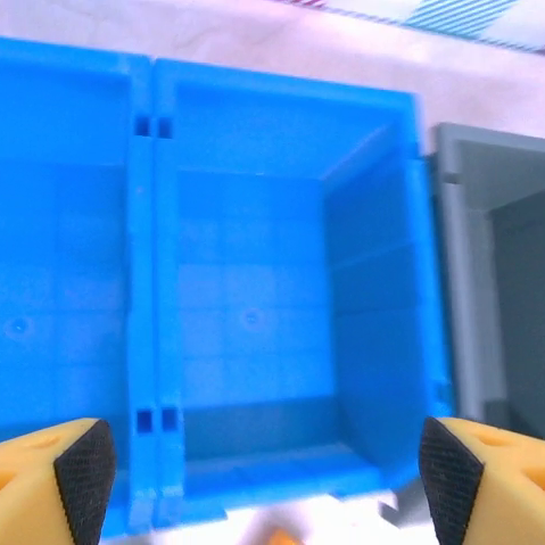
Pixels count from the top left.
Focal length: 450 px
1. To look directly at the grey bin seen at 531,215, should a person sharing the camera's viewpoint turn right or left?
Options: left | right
right
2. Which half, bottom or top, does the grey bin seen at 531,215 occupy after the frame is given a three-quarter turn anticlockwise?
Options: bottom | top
bottom
